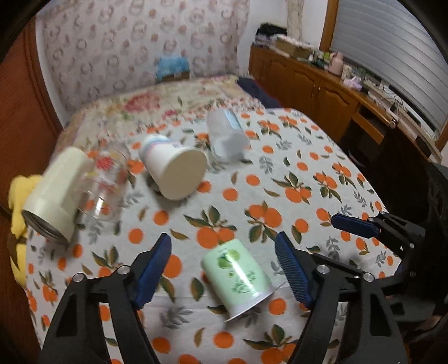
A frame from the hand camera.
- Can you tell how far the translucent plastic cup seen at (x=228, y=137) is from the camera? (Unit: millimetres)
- 251 mm
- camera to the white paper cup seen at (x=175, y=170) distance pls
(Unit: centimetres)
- 18.9 cm
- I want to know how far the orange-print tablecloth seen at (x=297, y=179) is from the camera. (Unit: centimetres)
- 25.9 cm
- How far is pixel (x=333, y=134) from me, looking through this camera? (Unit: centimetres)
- 115.0 cm
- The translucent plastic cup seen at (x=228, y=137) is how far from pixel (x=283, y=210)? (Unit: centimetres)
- 13.3 cm
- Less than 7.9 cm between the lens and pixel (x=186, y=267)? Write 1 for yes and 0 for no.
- 0
